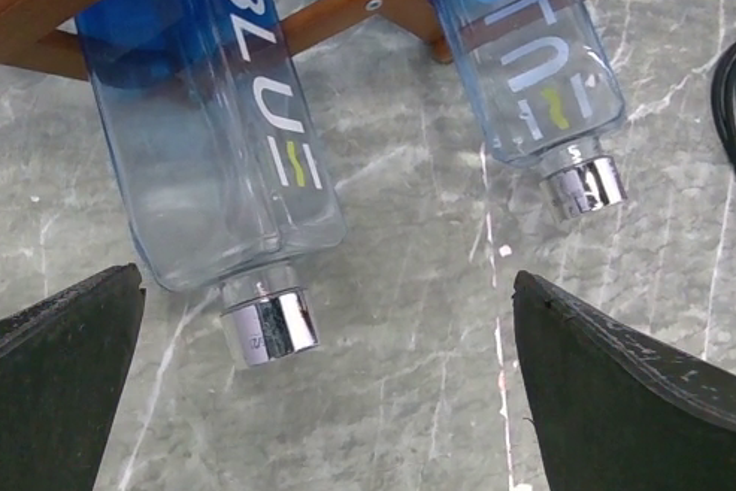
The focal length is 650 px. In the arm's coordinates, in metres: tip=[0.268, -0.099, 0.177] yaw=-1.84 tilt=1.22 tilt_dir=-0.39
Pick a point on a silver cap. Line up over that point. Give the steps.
Silver cap: at (272, 330)
Spot straight below the gripper: (258, 328)
Offset right in the image ≈ 0.005 m
Offset up in the image ≈ -0.001 m
Image right, in the arm's axes = (cos(yaw), sin(yaw)) = (cos(-1.84), sin(-1.84)) = (-0.266, -0.964)
Image up, in the arm's axes = (-sin(yaw), cos(yaw)) = (0.964, -0.266)
Move = offset right × image right + offset up × image up = 0.005 × (-0.266, -0.964) + (-0.001) × (0.964, -0.266) = (-0.002, -0.005) m
New position = tip + move = (0.268, -0.099) + (-0.002, -0.005) = (0.266, -0.104) m
Length of the move = √((-0.002)² + (-0.005)²) = 0.005 m
Lined up before the move (within 0.02 m)? 0.005 < 0.02, so yes
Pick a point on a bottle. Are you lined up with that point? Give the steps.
Bottle: at (229, 196)
Spot straight below the gripper: (258, 328)
Offset right in the image ≈ -0.015 m
Offset up in the image ≈ 0.040 m
Image right, in the arm's axes = (cos(yaw), sin(yaw)) = (cos(-1.84), sin(-1.84)) = (-0.266, -0.964)
Image up, in the arm's axes = (-sin(yaw), cos(yaw)) = (0.964, -0.266)
Move = offset right × image right + offset up × image up = -0.015 × (-0.266, -0.964) + 0.040 × (0.964, -0.266) = (0.043, 0.004) m
New position = tip + move = (0.268, -0.099) + (0.043, 0.004) = (0.311, -0.095) m
Length of the move = √(0.043² + 0.004²) = 0.043 m
Lined up (within 0.02 m)? 0.043 ≥ 0.02, so no
